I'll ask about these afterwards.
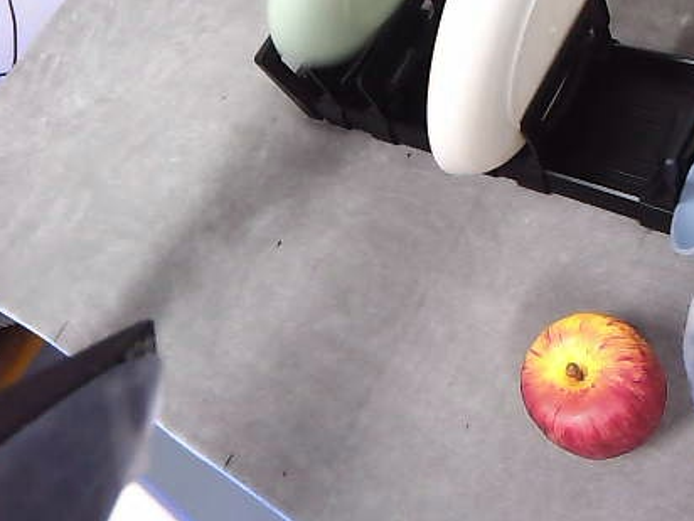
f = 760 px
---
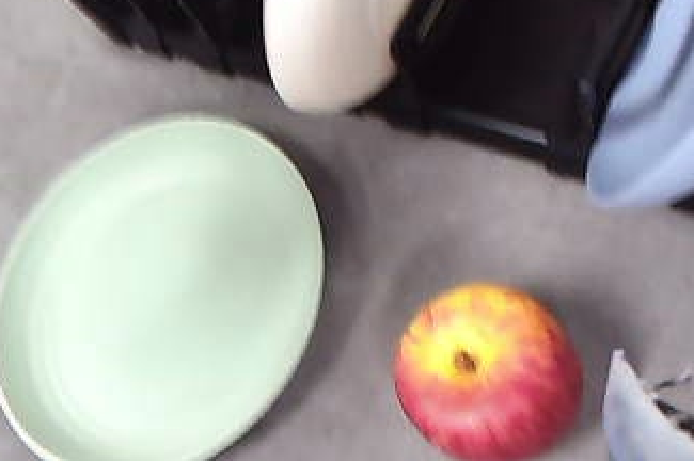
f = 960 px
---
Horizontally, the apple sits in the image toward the right.
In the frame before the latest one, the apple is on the right.
